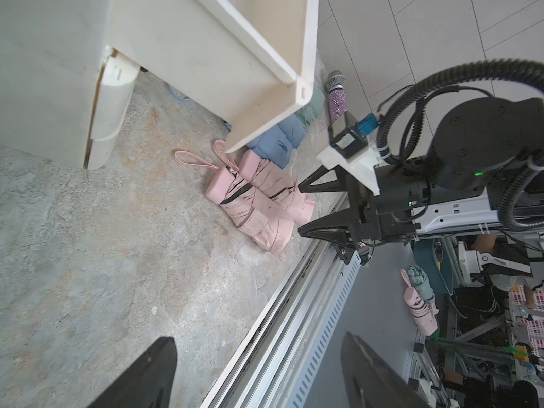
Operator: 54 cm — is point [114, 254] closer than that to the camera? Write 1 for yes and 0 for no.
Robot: 1
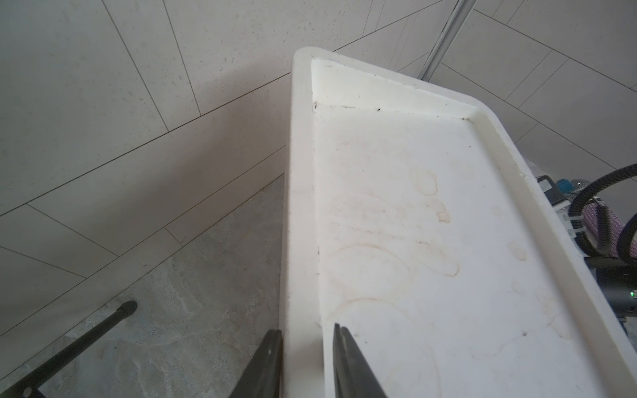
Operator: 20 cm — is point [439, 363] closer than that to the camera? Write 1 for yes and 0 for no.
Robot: 1
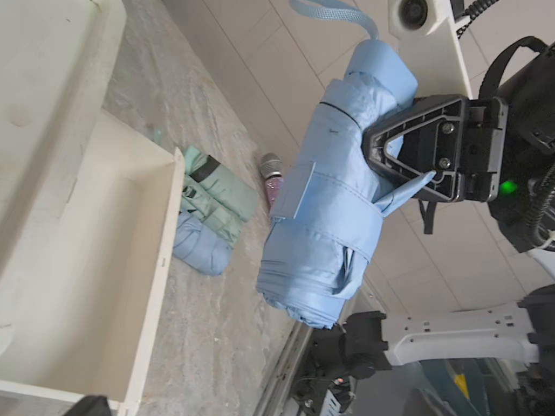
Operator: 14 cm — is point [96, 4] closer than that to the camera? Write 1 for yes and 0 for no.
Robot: 0
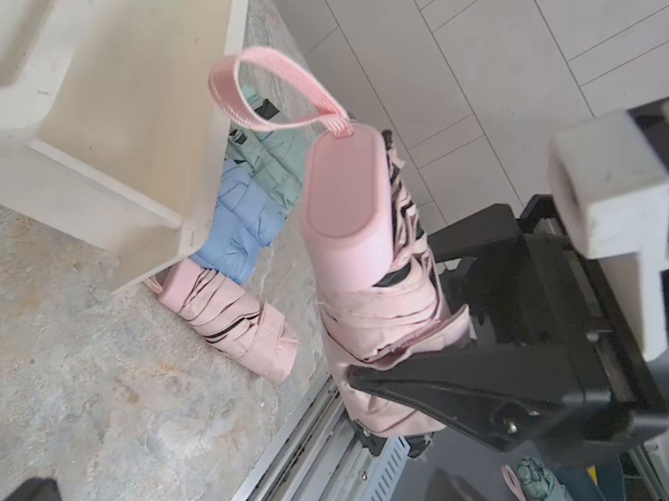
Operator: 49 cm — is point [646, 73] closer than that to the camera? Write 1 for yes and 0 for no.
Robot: 0
